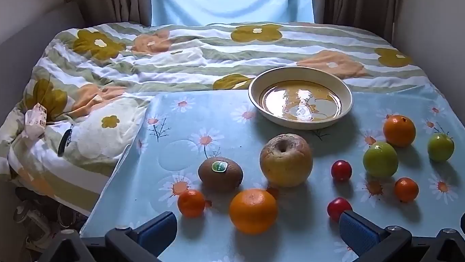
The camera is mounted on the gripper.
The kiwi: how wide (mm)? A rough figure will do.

62 mm

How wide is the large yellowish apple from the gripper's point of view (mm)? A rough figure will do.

68 mm

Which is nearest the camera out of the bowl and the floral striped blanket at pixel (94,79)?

the bowl

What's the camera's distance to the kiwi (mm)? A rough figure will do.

334 mm

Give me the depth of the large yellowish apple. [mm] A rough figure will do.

317 mm

